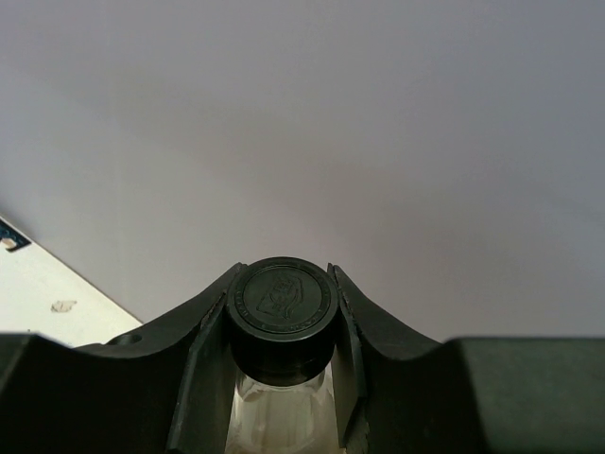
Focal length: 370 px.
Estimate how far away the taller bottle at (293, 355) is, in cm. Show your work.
Physical size ≈ 2.8 cm
Opposite edges: (233, 355), (331, 355)
Size in pixels = 331 − 233 = 98 px
Depth = focal length × physical size / size in pixels = 370 × 2.8 / 98 = 10.6 cm
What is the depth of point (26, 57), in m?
0.417
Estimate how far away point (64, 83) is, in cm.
40.3
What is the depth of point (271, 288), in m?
0.108
